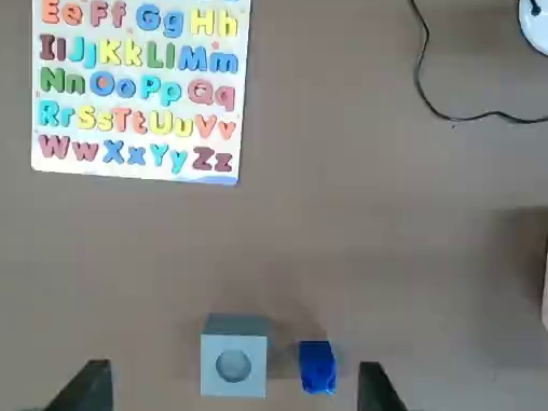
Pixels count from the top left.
depth of pixel 344,115
Use centimeters. Round it.

61

How far is pixel 58,183 from where the picture was taken, in centimeters? Round it.

61

Camera-to-pixel 5,218 range, in centimeters? Round it.

61

How long would a straight line from pixel 358,111 to pixel 344,115 be, in centimeters? Round it.

2

Find the depth of pixel 461,178. Use centimeters. Round it.

62

Give me the range from the camera to pixel 490,238. Use centimeters. Round it.

63

